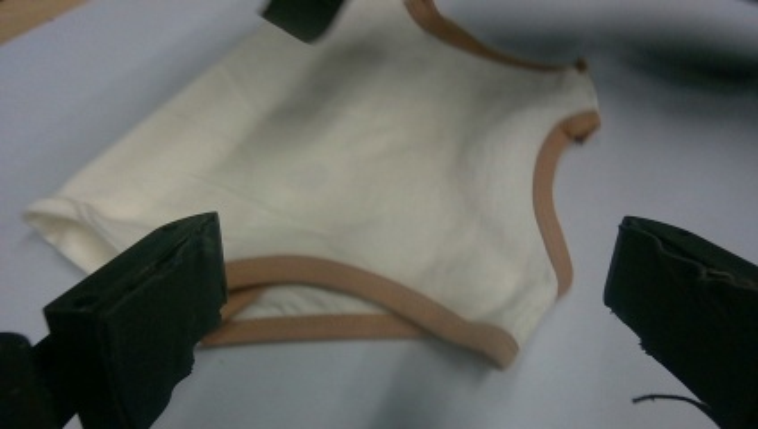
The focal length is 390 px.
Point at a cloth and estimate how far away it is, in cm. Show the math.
Position in the image: (367, 145)
Edge pixels: (101, 157), (551, 190)
Size in the image = sqrt((551 - 101)**2 + (190 - 157)**2) = 451 px
Physical size ~ 24.6 cm
Distance = focal length * physical size / size in the image = 390 * 24.6 / 451 = 21.3 cm
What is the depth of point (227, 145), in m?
0.219
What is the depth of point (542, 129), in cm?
23.9
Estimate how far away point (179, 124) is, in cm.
22.7
